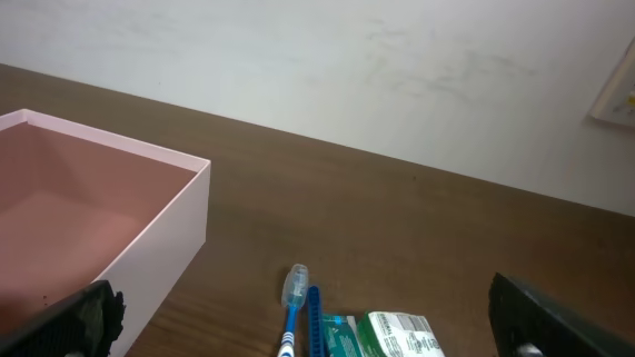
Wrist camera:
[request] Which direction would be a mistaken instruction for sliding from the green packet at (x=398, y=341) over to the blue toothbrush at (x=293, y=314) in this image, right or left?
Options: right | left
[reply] right
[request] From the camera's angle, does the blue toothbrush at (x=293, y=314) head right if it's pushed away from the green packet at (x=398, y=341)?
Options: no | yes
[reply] no
